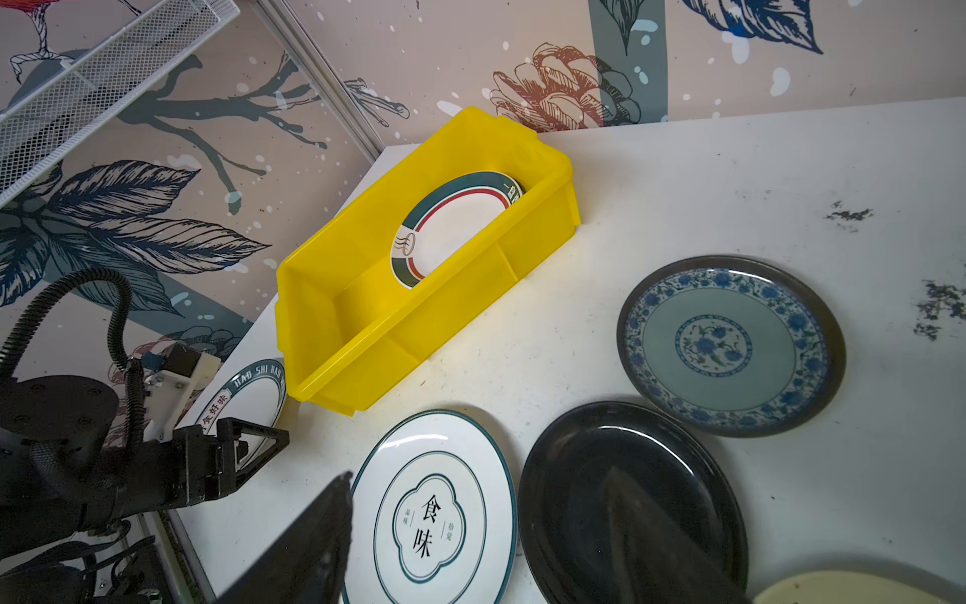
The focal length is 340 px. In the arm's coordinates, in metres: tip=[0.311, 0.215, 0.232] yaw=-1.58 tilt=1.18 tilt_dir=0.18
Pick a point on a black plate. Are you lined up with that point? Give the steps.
Black plate: at (609, 435)
Spot straight below the gripper: (605, 552)
Offset right in the picture ≈ 0.020 m
Offset up in the picture ≈ 0.073 m
Picture right, in the arm's axes = (cos(yaw), sin(yaw)) = (cos(-1.58), sin(-1.58)) = (-0.009, -1.000)
Picture up, in the arm's axes = (-sin(yaw), cos(yaw)) = (1.000, -0.009)
Move = offset right · picture right + offset up · picture up = 0.020 · (-0.009, -1.000) + 0.073 · (1.000, -0.009) = (0.073, -0.021) m
Target = tip + move = (0.311, 0.215) + (0.073, -0.021) = (0.384, 0.194) m
Length of the move = √(0.073² + (-0.021)²) = 0.076 m
Lined up (within 0.02 m)? 0.076 ≥ 0.02, so no
